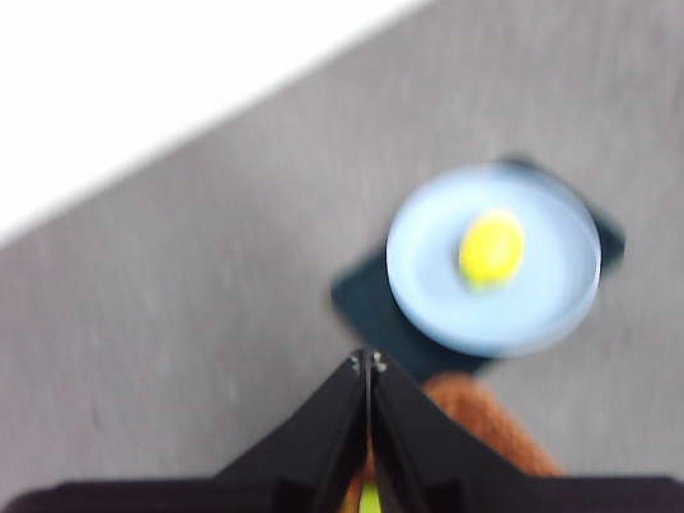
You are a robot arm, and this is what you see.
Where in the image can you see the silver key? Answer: silver key not found
